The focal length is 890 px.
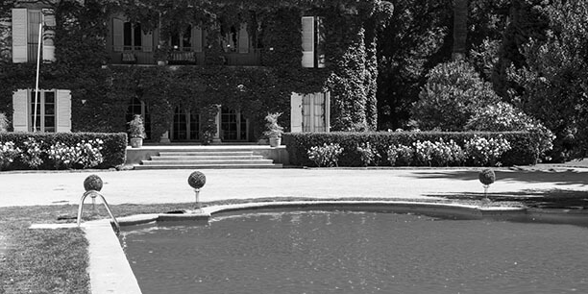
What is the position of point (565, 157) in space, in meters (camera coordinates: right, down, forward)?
(10.47, 0.39, 34.52)

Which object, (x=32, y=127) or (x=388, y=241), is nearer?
(x=388, y=241)

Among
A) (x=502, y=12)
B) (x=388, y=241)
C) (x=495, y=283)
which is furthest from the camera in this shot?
(x=502, y=12)

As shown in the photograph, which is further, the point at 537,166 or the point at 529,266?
the point at 537,166

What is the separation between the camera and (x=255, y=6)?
122 ft

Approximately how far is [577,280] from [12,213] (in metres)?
9.50

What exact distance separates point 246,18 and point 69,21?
7.32m

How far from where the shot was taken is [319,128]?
38198mm

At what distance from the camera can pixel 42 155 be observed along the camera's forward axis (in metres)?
29.3

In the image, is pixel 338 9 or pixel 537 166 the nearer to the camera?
pixel 537 166

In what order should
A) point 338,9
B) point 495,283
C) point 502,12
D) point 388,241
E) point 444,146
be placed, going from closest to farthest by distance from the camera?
point 495,283 < point 388,241 < point 444,146 < point 338,9 < point 502,12

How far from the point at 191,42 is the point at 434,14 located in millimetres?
18572

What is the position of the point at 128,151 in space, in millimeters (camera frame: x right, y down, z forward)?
(-5905, 154, 31680)

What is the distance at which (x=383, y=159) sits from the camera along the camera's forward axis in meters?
31.3

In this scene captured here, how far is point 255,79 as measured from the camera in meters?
37.5

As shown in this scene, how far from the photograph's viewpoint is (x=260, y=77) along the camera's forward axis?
37518 mm

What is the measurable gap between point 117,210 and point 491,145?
1860 cm

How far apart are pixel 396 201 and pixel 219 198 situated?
3915mm

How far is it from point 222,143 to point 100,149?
850cm

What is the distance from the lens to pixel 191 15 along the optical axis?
3727 centimetres

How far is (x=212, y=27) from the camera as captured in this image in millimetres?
37781

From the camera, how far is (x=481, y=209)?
16.9 m

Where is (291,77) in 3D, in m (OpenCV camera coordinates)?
(-0.10, -2.97, 37.91)
